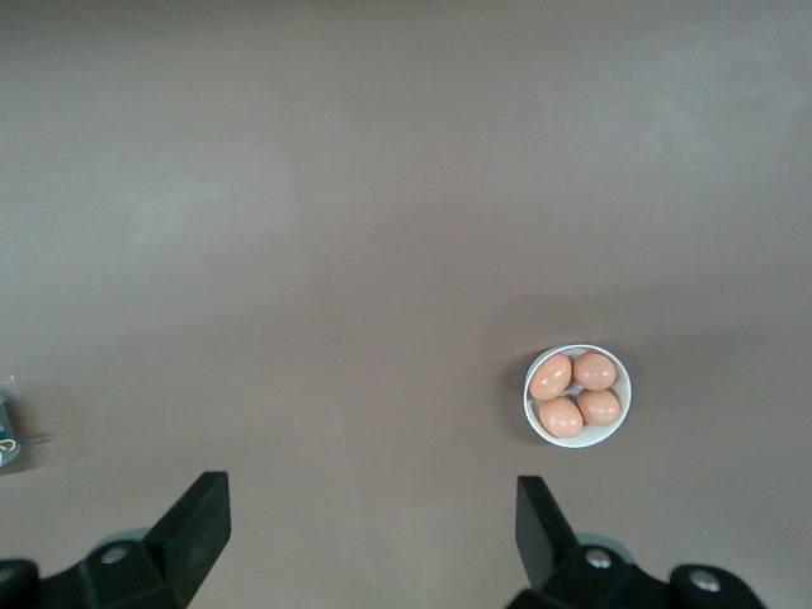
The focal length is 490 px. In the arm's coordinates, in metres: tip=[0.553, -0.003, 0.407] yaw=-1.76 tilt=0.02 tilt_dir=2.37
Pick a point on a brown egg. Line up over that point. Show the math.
Brown egg: pixel (593, 368)
Going straight down, the gripper lands at: (400, 311)
Offset right in the image ~ 0.209 m
Offset up in the image ~ -0.058 m
Image right, in the arm's axes = (cos(yaw), sin(yaw)) = (cos(-1.76), sin(-1.76)) = (-0.188, -0.982)
Image up, in the arm's axes = (-sin(yaw), cos(yaw)) = (0.982, -0.188)
Move = offset right * image right + offset up * image up = 0.209 * (-0.188, -0.982) + (-0.058) * (0.982, -0.188) = (-0.096, -0.194) m
New position = tip + move = (0.553, -0.003) + (-0.096, -0.194) = (0.457, -0.197) m
Length of the move = sqrt((-0.096)**2 + (-0.194)**2) = 0.216 m
Lined up before moving (within 0.02 m)? 0.216 >= 0.02, so no
